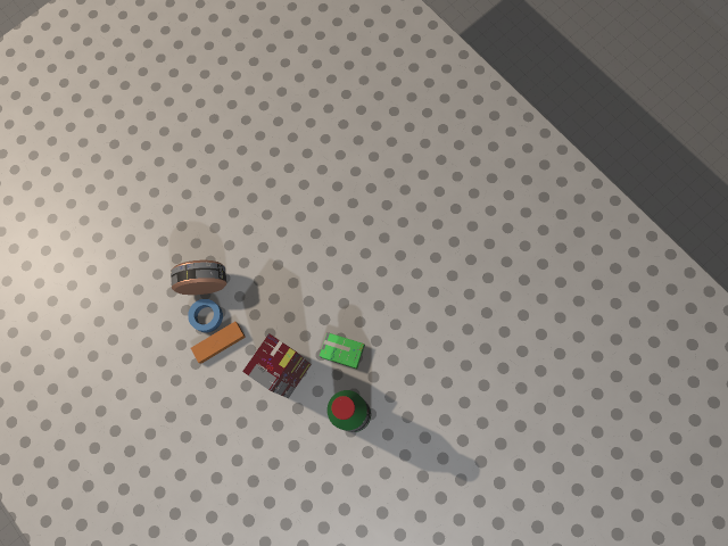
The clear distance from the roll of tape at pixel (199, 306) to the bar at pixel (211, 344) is 0.01 metres.
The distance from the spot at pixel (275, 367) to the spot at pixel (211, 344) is 0.19 metres.
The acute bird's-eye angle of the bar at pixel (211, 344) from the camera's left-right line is 31°.
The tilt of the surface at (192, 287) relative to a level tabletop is 88°.
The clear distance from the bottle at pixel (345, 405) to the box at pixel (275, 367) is 0.07 metres.
